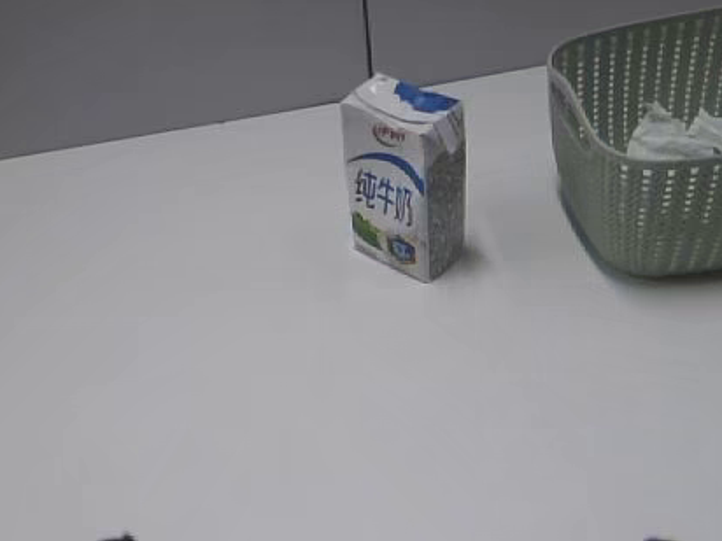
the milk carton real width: 7 cm
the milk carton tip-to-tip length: 11 cm
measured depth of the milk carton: 48 cm
